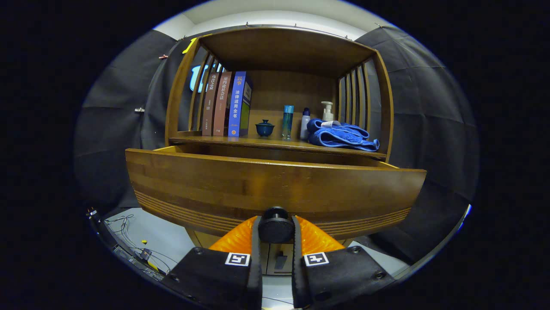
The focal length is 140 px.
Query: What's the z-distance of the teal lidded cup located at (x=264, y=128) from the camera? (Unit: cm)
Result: 49.1 cm
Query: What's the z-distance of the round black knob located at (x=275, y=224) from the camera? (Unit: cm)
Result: 10.7 cm
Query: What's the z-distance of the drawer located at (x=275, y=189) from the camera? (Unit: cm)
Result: 13.6 cm
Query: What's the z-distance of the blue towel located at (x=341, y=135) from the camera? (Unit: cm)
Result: 30.9 cm
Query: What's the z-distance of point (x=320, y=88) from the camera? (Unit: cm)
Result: 55.3 cm
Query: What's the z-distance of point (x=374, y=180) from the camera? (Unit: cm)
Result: 13.7 cm
